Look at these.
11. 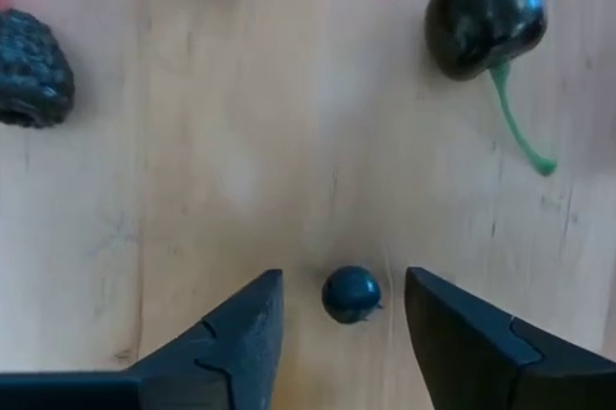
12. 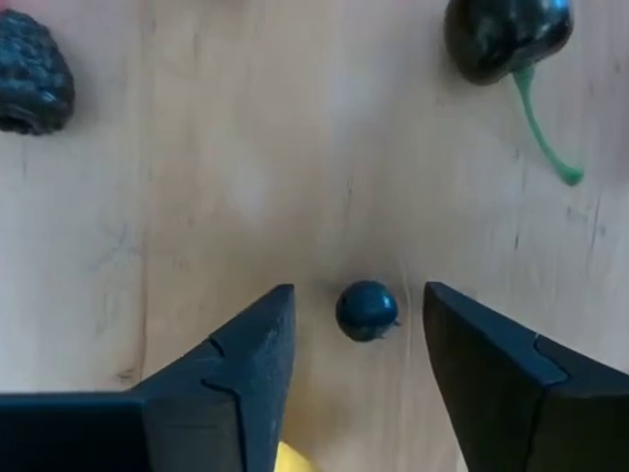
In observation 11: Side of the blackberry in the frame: left.
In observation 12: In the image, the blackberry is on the left.
